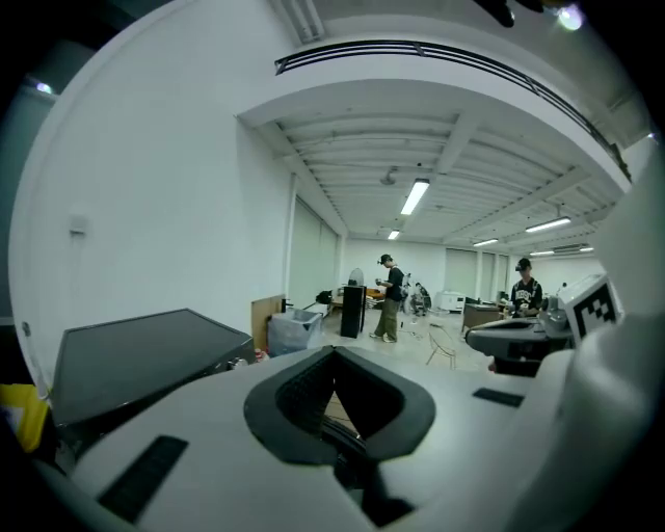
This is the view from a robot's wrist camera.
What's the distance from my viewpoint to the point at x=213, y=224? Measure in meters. 1.019 meters.
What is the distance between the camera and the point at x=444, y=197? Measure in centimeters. Around 253.7 centimeters.
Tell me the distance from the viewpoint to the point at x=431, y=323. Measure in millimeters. 4023 millimeters, roughly.
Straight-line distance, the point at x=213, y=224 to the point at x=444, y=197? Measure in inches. Best guess: 142.5 inches.
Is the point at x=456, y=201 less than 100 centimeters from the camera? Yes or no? No
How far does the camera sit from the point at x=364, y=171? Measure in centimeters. 222.6 centimeters from the camera.
